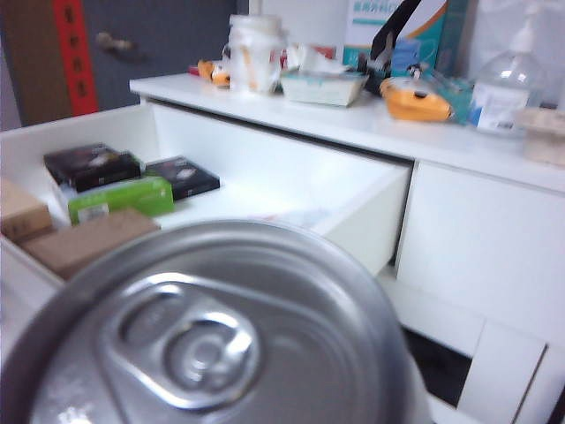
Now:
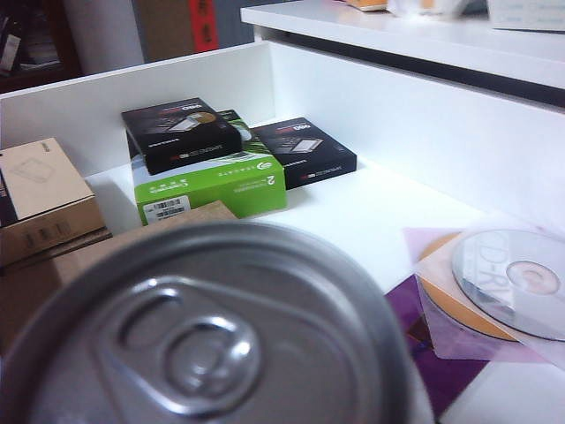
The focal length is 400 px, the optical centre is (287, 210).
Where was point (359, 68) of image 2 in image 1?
[216, 123]
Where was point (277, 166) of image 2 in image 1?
[167, 184]
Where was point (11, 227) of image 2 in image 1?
out of view
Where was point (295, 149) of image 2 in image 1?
[177, 175]
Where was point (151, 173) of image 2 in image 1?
[78, 191]
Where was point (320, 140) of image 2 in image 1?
[195, 169]
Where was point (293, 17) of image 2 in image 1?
[169, 89]
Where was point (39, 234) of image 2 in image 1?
[12, 230]
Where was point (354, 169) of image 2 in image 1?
[218, 186]
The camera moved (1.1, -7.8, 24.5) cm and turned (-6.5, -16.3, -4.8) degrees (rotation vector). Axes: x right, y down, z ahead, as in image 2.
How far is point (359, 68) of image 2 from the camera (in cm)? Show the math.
Match in image 1: (216, 123)
Lens distortion: small
Without the rotation = (216, 123) rotated by (6.5, 16.3, 4.8) degrees = (340, 74)
Disparity in x = 340 − 359 = -19 px
Pixels from centre = 340 − 287 = 53 px
Depth = (focal length × move right − pixels from centre × move ahead) ÷ disparity = (400 × 1.1 − 53 × 24.5) ÷ (-19) = (440 − 1298.5) ÷ (-19) = -858.5 ÷ (-19) = 45.2 cm
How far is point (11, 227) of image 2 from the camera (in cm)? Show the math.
Match in image 1: out of view, so can't triangulate
Estimated depth ≈ 30.2 cm
